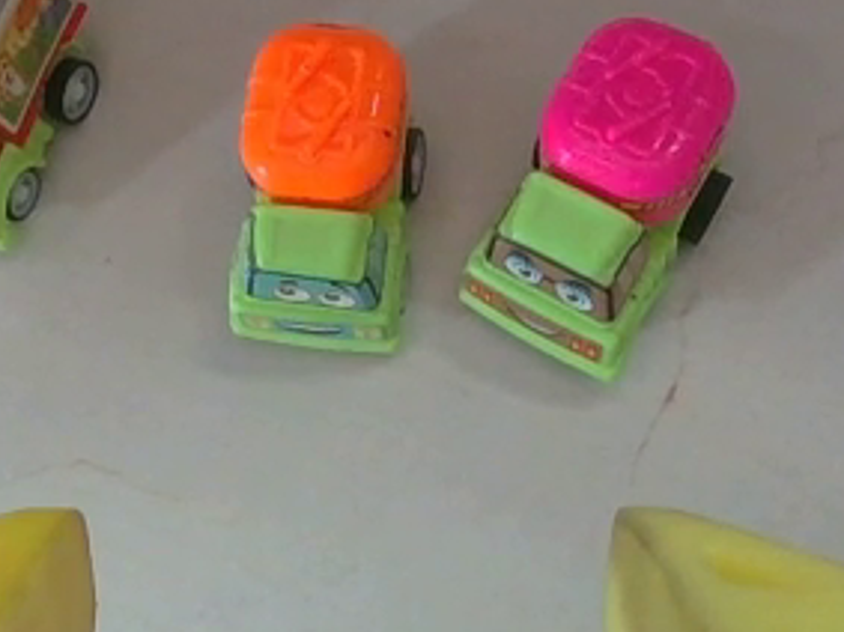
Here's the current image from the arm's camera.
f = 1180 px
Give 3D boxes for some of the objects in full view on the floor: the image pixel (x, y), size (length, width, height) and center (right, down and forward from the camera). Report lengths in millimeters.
- pink and green toy truck: [624, 174], [49, 28, 34], [30, -17, 189] mm
- orange and green toy truck: [332, 156], [47, 27, 36], [-15, -19, 195] mm

